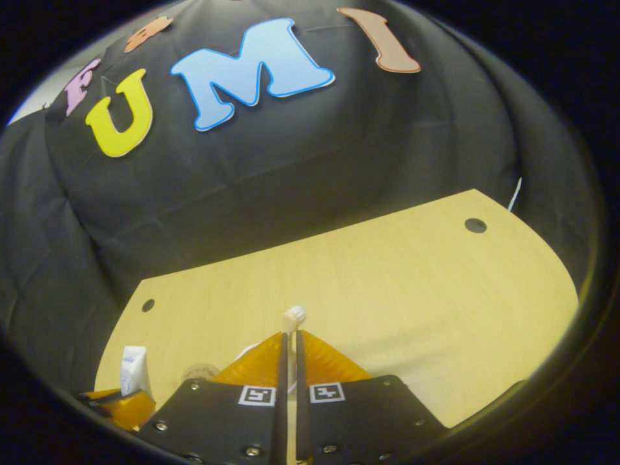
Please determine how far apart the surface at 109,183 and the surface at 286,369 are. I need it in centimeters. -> ~83.3cm.
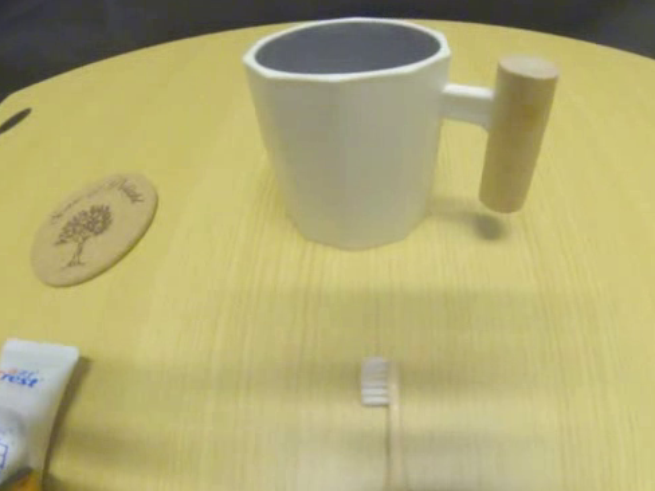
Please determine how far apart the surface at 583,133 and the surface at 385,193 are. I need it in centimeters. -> ~19.6cm.
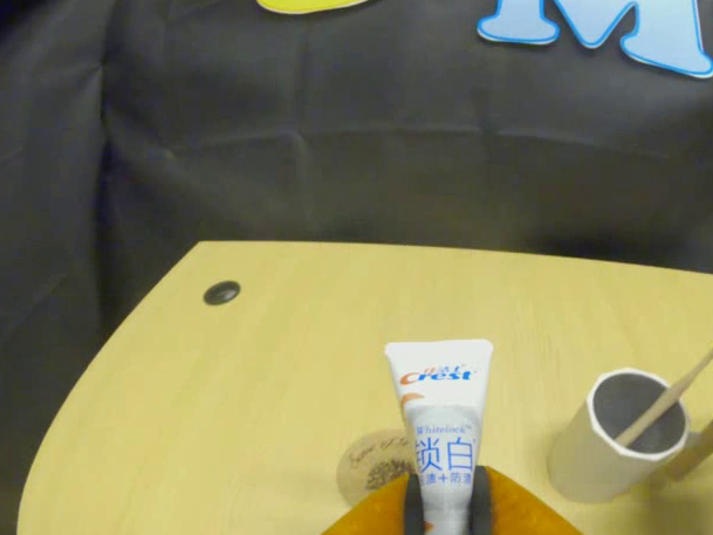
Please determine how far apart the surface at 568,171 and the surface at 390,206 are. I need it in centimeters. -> ~33.8cm.
